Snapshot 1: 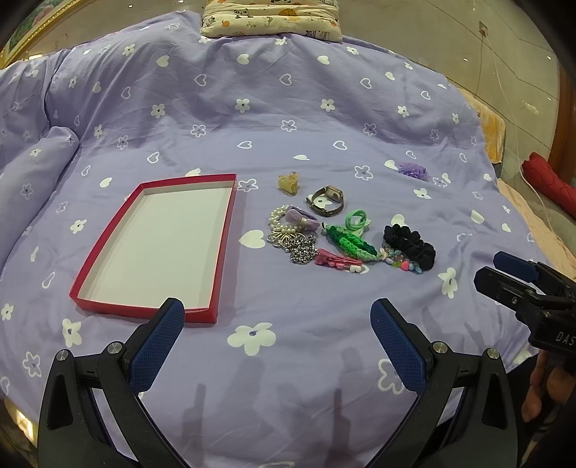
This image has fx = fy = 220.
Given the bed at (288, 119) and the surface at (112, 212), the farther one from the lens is the bed at (288, 119).
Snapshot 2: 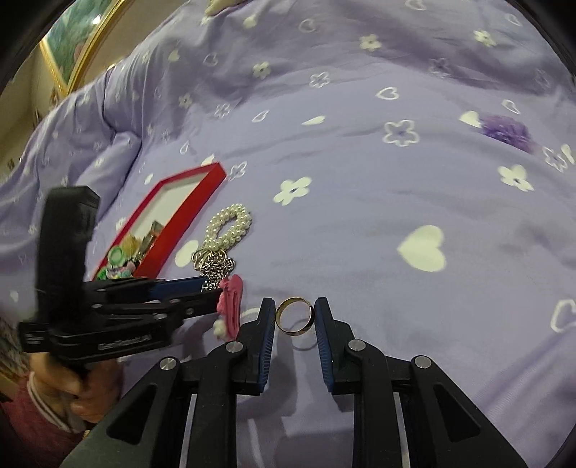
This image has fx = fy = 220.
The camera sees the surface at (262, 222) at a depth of 222 millimetres.
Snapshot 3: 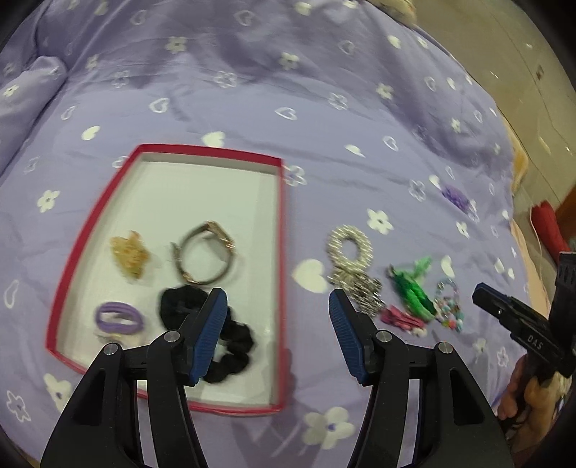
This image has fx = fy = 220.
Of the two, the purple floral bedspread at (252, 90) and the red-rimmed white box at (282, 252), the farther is the purple floral bedspread.
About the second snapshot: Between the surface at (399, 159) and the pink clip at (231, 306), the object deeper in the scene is the surface at (399, 159).
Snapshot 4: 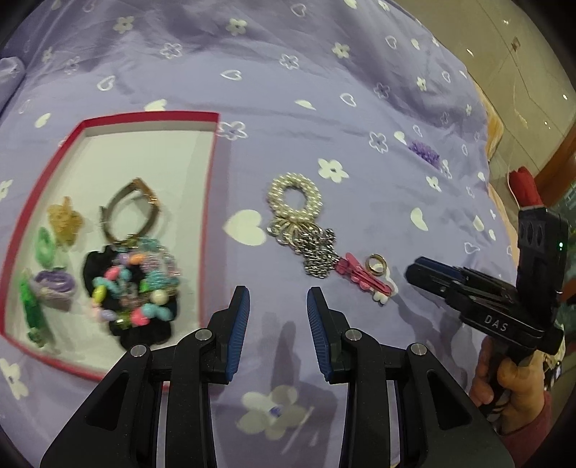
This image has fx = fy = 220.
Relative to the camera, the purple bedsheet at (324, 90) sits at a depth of 374 millimetres.
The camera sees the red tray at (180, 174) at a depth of 211 millimetres.
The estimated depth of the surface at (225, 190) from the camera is 212 millimetres.
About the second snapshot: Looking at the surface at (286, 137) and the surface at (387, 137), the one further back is the surface at (286, 137).
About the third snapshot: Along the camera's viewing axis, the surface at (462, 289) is 257 millimetres out.
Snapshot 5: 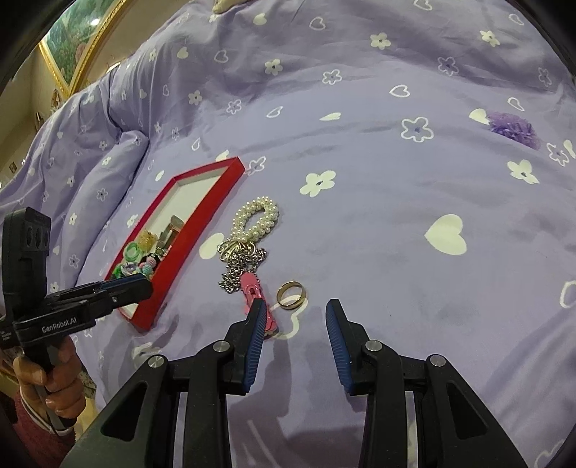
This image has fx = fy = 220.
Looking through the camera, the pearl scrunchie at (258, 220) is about 244 millimetres away.
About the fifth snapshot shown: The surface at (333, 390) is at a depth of 110 millimetres.
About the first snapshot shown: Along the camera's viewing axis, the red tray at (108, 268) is 258 millimetres out.
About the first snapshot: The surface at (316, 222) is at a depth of 310 millimetres.
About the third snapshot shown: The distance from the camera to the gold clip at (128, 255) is 171 millimetres.
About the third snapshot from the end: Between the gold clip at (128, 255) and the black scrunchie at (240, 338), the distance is 125 millimetres.
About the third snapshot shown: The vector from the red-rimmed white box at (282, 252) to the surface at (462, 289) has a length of 305 millimetres.
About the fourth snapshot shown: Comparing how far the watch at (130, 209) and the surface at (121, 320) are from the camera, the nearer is the surface at (121, 320).
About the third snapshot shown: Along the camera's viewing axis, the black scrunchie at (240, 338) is 157 millimetres out.
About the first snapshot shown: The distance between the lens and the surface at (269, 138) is 528 millimetres.
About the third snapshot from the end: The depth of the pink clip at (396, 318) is 201 millimetres.
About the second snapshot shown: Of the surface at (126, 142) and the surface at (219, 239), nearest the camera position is the surface at (219, 239).
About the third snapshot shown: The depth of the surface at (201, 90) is 334 millimetres.
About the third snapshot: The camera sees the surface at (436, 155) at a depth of 470 millimetres.
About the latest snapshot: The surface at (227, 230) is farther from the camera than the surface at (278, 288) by 79 millimetres.
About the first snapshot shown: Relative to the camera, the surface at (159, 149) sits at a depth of 486 millimetres.
